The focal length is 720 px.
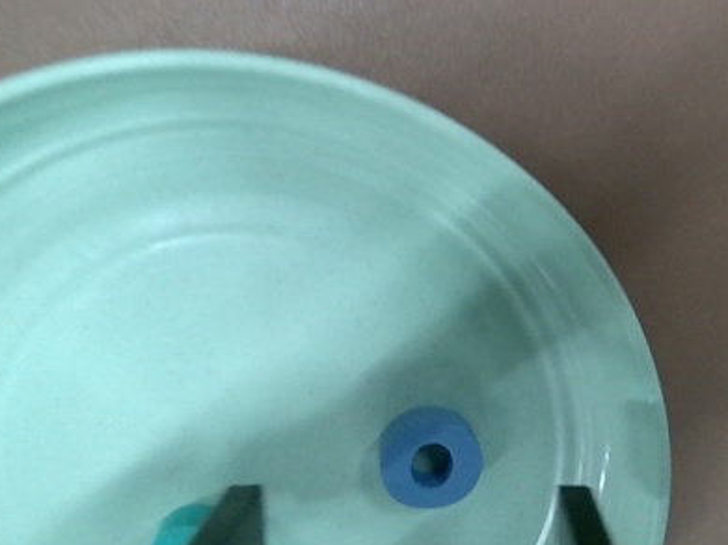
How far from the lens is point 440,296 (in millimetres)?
165

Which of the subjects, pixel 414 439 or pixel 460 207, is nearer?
pixel 460 207

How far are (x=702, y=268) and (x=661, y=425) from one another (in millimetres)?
44

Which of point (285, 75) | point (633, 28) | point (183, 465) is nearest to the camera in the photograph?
point (285, 75)

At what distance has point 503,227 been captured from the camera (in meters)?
0.150

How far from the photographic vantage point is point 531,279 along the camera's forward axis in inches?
6.11

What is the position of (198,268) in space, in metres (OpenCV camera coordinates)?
(-0.036, -0.001, 0.166)

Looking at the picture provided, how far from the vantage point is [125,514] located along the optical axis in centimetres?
18.3

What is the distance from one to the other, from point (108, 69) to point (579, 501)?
0.405 ft

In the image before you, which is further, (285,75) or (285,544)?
(285,544)

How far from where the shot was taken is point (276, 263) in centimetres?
16.6

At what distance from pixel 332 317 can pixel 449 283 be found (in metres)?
0.028

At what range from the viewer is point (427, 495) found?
0.175 metres

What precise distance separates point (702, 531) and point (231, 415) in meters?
0.130

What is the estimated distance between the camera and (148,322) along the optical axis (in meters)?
0.170

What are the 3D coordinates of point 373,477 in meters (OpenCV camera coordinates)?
(0.003, 0.050, 0.181)

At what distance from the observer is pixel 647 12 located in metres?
0.157

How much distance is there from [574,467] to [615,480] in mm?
10

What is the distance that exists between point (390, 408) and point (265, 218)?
5.4 centimetres

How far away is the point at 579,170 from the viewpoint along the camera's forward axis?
6.56 inches

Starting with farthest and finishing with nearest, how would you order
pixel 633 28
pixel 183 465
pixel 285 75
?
pixel 183 465 → pixel 633 28 → pixel 285 75

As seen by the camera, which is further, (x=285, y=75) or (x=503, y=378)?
(x=503, y=378)

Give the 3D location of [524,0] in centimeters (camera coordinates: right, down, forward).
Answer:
(3.6, -6.1, 15.7)
